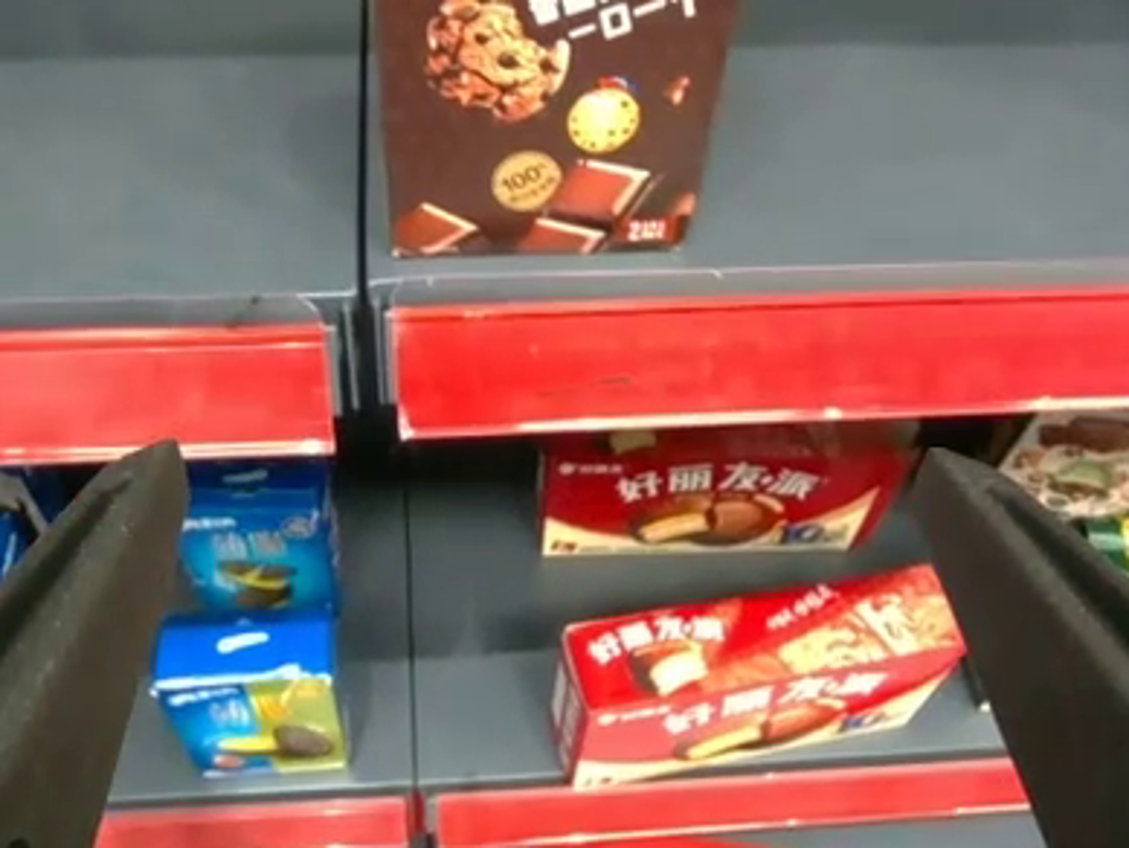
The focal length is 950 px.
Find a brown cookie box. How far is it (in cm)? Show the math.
Pixel: (547, 106)
Edge pixels: (384, 120), (712, 120)
Apparent size = 712 − 384 = 328 px
Actual size ≈ 8.9 cm
Depth = focal length × actual size ÷ apparent size = 950 × 8.9 ÷ 328 = 25.8 cm
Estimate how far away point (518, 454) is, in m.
0.77
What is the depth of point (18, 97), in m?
0.34
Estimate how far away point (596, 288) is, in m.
0.29
